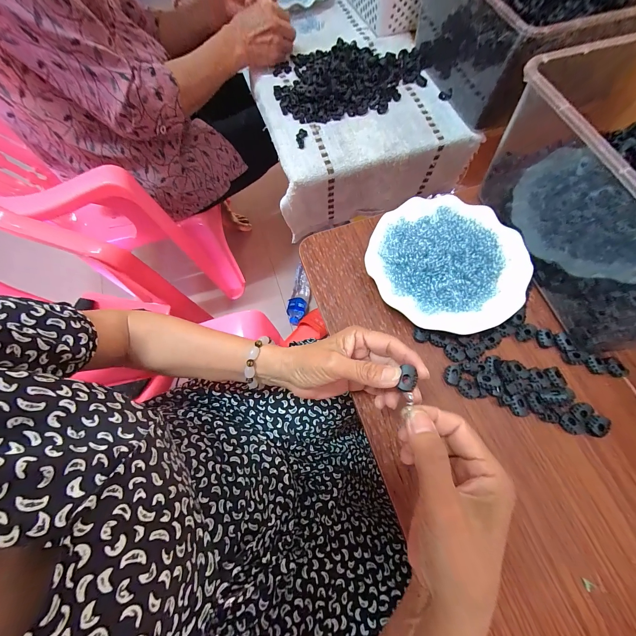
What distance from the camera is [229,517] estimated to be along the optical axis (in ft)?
0.969

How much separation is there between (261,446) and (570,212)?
47.1 centimetres

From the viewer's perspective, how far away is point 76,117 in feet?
1.412

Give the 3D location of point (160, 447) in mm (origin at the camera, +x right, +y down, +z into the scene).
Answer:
(-135, 112, 230)

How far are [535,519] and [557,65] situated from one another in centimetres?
43.7

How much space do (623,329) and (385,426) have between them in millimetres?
285

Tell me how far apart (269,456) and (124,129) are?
54.1 centimetres

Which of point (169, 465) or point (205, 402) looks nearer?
point (169, 465)

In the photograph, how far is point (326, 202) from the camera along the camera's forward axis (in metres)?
0.503

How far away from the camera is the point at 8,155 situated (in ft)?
1.879

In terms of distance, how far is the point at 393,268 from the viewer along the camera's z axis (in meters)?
0.320

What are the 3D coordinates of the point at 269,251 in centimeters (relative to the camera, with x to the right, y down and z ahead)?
(-18.9, -25.7, 103.6)

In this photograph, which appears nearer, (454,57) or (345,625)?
(345,625)

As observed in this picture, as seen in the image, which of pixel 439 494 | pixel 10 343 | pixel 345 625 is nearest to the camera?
pixel 439 494

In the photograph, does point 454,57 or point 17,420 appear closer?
point 17,420

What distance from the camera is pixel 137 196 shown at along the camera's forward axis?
482 mm

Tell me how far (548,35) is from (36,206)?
2.548ft

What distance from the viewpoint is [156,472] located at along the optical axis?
21.3cm

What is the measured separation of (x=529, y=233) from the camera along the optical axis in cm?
32.3

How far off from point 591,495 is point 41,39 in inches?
31.56

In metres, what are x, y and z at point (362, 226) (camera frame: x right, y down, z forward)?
(0.061, -0.126, 0.369)

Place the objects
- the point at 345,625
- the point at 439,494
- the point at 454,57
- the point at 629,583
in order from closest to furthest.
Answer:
the point at 439,494, the point at 629,583, the point at 345,625, the point at 454,57

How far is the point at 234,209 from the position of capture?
0.945 m
